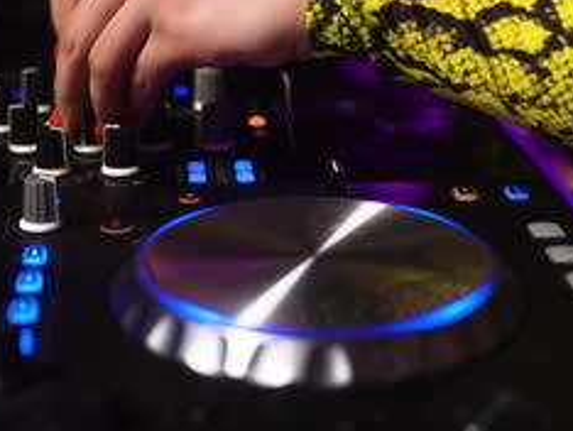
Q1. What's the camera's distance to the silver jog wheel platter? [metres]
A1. 0.660 m

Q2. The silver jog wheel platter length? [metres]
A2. 0.153 m

